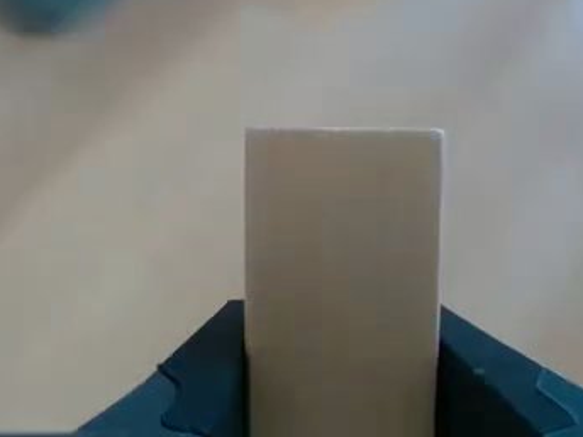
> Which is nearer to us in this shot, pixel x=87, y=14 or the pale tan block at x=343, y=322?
the pale tan block at x=343, y=322
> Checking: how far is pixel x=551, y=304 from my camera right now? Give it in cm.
approximately 30.3 centimeters
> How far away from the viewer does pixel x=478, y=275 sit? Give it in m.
approximately 0.301 meters
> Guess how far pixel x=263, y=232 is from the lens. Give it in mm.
approximately 82 millimeters
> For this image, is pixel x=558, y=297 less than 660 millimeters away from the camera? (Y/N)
Y
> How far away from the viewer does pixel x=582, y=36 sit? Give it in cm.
approximately 35.0 centimeters
